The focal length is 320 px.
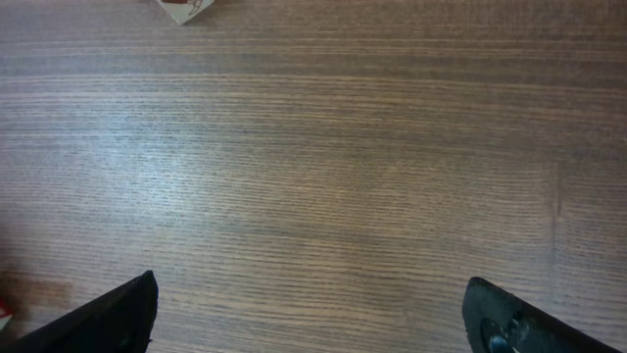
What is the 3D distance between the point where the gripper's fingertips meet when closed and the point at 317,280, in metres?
0.096

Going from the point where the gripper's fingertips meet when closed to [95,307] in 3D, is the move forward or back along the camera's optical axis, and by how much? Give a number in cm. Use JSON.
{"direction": "back", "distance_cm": 2.4}

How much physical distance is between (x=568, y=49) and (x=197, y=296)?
0.866ft

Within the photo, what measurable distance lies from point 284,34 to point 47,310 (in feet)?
0.775

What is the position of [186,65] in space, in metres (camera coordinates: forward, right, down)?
(0.210, -0.082, -0.073)

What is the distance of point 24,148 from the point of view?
21.9 cm

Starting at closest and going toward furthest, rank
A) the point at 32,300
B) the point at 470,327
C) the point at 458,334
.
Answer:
the point at 470,327 → the point at 458,334 → the point at 32,300

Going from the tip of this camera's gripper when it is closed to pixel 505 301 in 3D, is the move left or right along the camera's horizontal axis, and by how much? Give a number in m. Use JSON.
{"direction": "right", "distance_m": 0.047}

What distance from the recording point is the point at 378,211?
0.611 feet

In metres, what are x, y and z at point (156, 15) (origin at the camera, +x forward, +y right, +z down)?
(0.217, -0.106, -0.110)

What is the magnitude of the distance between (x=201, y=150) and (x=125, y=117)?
0.195ft

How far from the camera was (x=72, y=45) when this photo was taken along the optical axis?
0.223 metres

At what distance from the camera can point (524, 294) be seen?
17.2cm

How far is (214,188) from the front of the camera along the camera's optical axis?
200 millimetres

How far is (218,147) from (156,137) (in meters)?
0.044

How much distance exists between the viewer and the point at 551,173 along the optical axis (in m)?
0.177

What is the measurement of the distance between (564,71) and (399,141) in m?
0.102

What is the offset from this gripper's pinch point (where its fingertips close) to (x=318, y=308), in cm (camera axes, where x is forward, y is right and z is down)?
(9.0, 0.5, 4.3)

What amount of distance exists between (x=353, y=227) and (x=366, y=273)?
0.088 feet

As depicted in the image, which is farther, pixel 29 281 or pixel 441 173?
pixel 29 281

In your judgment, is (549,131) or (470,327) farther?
(549,131)

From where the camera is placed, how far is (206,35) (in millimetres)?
211

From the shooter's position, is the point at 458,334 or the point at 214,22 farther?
the point at 214,22

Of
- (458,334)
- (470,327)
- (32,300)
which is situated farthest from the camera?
(32,300)

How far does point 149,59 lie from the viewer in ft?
0.703

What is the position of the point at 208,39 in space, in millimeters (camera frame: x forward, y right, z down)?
(210, -68, -90)

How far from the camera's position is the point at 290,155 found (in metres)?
0.196
